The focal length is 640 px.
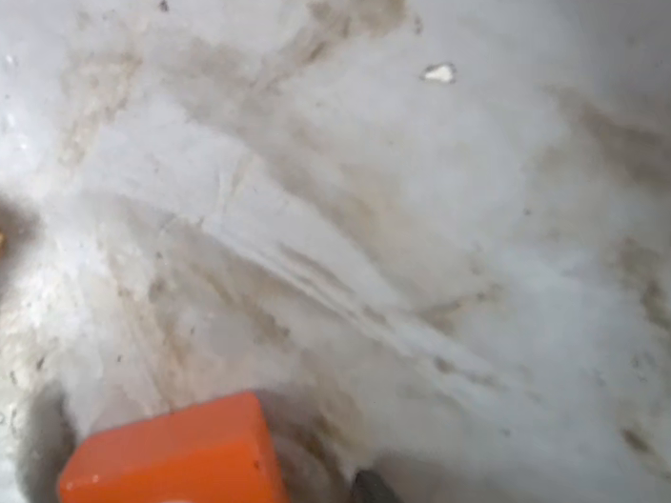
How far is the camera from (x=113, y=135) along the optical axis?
0.095 m

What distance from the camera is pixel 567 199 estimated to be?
10.3cm

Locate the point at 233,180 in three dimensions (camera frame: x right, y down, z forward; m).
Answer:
(-0.016, -0.010, 0.098)

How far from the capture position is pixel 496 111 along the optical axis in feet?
0.328

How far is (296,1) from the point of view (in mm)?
94

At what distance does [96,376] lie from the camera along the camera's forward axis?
101 millimetres

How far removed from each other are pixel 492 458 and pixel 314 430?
2.6 centimetres

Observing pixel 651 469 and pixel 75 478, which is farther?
pixel 651 469

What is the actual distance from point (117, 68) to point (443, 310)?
2.35 inches

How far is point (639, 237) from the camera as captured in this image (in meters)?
0.105

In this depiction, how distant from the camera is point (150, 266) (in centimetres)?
9.9

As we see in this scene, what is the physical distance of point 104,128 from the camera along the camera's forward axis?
94 millimetres

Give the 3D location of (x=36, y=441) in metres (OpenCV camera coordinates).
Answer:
(-0.049, 0.029, 0.102)

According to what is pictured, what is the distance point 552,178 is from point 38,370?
8.3 centimetres

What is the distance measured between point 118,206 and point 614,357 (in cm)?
7.5

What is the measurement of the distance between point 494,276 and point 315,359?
0.028 meters

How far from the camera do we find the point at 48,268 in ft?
0.319

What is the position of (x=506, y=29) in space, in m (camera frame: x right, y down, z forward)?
(0.023, -0.030, 0.098)

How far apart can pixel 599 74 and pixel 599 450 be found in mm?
50
